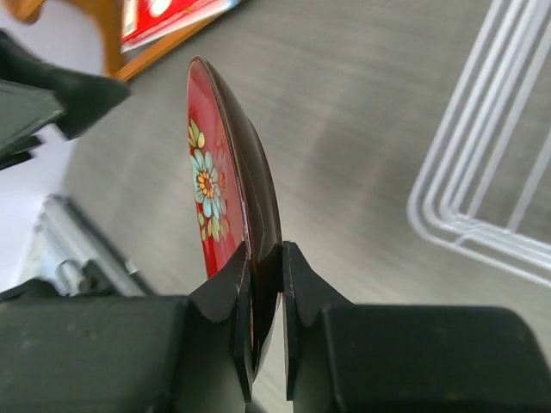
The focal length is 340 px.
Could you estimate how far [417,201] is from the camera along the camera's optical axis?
0.310 meters

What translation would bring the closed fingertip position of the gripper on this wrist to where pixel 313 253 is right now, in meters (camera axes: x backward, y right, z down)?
(-0.214, 0.043, 0.033)

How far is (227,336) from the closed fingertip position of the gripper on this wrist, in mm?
94

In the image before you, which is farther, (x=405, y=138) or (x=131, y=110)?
(x=131, y=110)

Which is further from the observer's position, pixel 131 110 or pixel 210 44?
pixel 131 110

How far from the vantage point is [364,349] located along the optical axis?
31 mm

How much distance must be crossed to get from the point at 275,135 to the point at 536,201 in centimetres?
26.0

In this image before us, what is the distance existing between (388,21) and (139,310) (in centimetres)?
38.0

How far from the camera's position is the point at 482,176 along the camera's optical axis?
284mm

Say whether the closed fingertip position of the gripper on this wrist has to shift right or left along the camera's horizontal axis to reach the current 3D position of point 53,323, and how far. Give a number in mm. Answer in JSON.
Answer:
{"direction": "left", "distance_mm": 19}

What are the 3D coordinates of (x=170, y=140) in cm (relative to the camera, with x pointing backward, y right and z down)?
(-50.0, -15.9, -9.7)

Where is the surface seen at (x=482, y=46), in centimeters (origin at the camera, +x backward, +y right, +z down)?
(-28.9, 17.8, -13.9)

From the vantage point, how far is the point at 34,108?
192 millimetres

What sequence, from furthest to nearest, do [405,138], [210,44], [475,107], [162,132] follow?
[162,132]
[210,44]
[405,138]
[475,107]

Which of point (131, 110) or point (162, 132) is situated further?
point (131, 110)

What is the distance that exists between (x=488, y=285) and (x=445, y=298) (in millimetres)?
36

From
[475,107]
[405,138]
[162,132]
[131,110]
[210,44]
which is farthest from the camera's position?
[131,110]

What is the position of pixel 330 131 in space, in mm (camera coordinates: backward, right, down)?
(-362, 57, -80)

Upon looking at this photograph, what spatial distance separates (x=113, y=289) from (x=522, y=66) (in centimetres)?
57.6

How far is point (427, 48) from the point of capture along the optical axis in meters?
0.313

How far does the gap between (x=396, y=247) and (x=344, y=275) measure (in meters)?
0.060

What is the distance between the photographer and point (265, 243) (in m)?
0.117

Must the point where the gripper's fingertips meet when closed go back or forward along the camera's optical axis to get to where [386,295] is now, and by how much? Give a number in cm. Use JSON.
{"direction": "forward", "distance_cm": 17.1}

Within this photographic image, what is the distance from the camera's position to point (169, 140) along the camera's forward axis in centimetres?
50.2

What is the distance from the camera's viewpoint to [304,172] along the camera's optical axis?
37.6 cm

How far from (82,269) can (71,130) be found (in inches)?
14.65

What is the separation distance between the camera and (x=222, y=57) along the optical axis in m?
0.453
